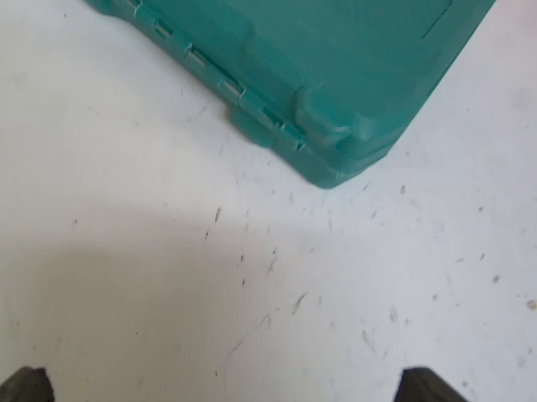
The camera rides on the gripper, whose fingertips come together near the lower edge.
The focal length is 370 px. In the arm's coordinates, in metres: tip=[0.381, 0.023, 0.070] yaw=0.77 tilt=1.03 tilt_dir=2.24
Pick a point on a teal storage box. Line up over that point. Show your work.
Teal storage box: at (320, 11)
Going straight down, the gripper lands at: (201, 395)
Error right in the image ≈ 0.049 m
Error up in the image ≈ 0.151 m
Image right, in the arm's axes = (cos(yaw), sin(yaw)) = (cos(0.77), sin(0.77)) = (0.718, 0.696)
Image up, in the arm's axes = (-sin(yaw), cos(yaw)) = (-0.696, 0.718)
Move = error right × image right + error up × image up = 0.049 × (0.718, 0.696) + 0.151 × (-0.696, 0.718) = (-0.070, 0.143) m
Target = tip + move = (0.381, 0.023) + (-0.070, 0.143) = (0.311, 0.166) m
Distance to move = √((-0.070)² + 0.143²) = 0.159 m
Lined up before moving (within 0.02 m)? 0.159 ≥ 0.02, so no
